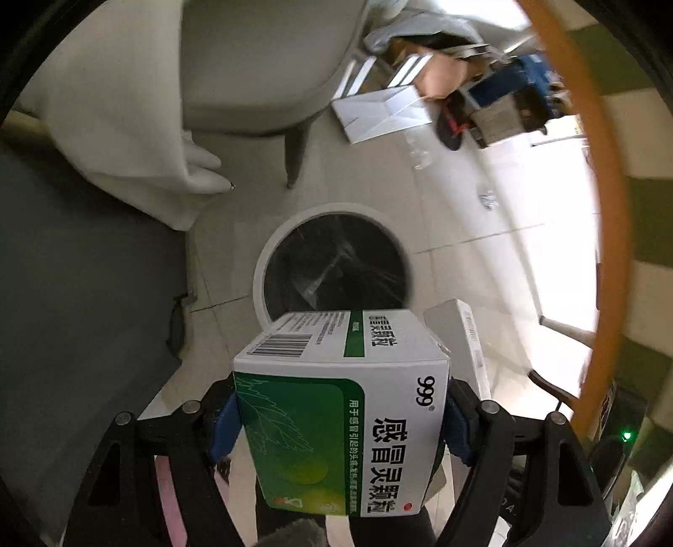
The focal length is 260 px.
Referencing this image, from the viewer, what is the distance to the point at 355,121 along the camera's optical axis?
558 millimetres

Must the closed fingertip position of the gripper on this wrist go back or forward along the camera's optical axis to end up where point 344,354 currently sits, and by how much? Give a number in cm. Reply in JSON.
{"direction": "back", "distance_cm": 4.2}

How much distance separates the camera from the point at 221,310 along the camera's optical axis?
597mm

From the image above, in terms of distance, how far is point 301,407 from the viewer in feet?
0.27

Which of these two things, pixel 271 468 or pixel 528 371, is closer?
pixel 271 468

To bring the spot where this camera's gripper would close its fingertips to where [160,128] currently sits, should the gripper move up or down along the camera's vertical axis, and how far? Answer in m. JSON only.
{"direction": "up", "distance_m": 0.165}

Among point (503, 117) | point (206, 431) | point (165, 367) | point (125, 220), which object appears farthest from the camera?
point (503, 117)

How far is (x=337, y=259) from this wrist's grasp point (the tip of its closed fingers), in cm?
35.8

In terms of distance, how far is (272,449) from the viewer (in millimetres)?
83

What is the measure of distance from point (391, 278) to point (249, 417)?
380 millimetres

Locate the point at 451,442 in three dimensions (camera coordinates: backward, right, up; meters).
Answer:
(-0.073, 0.040, -0.056)

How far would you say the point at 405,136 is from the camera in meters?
0.61

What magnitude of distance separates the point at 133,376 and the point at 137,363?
0.03 meters

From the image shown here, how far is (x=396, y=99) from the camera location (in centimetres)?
55.9

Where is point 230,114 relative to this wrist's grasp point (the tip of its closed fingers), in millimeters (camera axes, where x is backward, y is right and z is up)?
(-33, -87, 173)

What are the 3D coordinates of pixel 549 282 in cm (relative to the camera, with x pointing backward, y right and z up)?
(-83.3, 90.5, 1.1)

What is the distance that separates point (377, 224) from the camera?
377mm

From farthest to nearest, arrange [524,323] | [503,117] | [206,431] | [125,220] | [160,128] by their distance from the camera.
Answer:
[524,323]
[503,117]
[125,220]
[160,128]
[206,431]

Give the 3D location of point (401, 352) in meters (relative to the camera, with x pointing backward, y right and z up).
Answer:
(-0.089, 0.023, -0.024)

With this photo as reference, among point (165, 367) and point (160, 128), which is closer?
point (160, 128)

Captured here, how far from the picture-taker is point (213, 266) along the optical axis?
575 mm

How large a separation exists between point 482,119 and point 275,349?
2.738 feet

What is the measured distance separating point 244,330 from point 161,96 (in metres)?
0.57

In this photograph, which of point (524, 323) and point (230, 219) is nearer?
point (230, 219)

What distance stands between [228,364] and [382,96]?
0.83 metres

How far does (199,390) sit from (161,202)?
522 millimetres

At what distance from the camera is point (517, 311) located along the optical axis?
0.81 m
